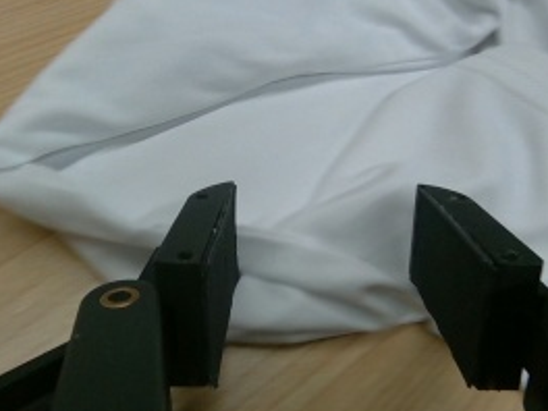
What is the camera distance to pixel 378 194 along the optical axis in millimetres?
108

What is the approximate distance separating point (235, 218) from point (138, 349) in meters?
0.043

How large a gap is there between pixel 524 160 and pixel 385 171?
0.163ft

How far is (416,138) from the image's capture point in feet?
0.425

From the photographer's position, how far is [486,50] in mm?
169

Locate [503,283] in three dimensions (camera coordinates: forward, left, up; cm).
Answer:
(6.7, -3.5, -1.2)

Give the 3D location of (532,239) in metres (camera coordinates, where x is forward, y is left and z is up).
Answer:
(0.116, -0.068, -0.009)

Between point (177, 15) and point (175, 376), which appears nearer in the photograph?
point (175, 376)

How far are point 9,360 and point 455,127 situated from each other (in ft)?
0.426

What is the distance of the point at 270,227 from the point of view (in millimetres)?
102

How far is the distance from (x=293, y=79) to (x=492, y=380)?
102 millimetres

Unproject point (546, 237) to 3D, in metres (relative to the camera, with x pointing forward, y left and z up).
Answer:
(0.117, -0.072, -0.009)

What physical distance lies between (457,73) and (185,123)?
10.0cm

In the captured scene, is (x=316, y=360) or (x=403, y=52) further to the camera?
(x=403, y=52)

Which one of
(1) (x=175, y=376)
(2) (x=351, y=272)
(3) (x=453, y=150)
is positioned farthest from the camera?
(3) (x=453, y=150)

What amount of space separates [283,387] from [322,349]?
0.013 metres

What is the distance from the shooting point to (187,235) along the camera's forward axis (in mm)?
77

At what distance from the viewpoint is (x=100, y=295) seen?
6.7 centimetres

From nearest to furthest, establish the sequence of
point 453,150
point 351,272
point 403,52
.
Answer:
point 351,272 → point 453,150 → point 403,52

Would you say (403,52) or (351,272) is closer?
(351,272)

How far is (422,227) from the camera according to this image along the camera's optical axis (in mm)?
92

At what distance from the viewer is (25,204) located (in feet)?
0.353

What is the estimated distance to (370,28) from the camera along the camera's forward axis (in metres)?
0.161
